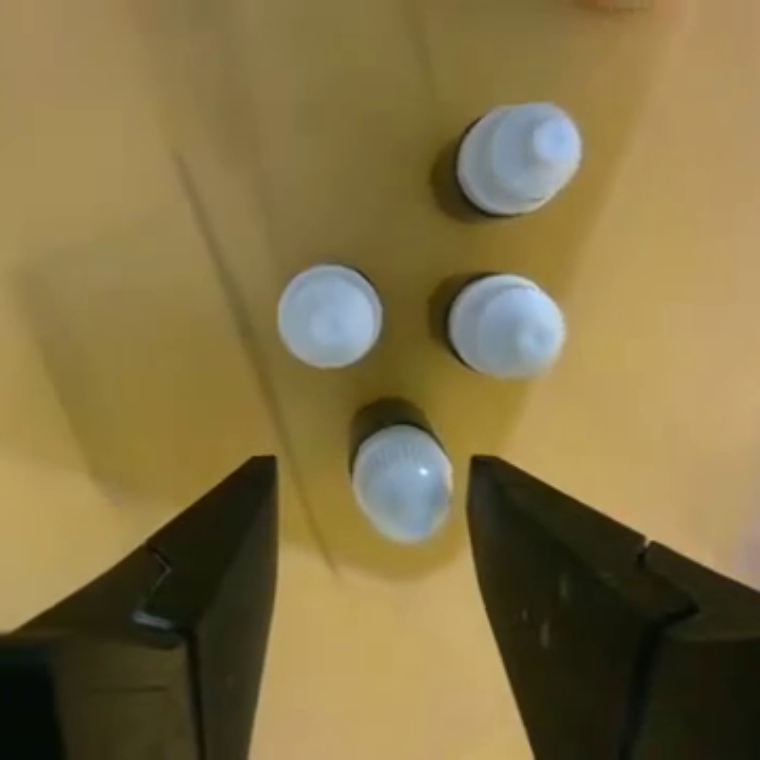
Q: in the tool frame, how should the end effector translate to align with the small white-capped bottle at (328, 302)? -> 0.9 cm to the left, 2.8 cm up
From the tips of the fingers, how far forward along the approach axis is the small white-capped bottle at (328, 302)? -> Approximately 1.3 cm
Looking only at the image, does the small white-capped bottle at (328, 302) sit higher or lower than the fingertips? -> Higher
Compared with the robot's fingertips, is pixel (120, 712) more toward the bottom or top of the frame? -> Bottom
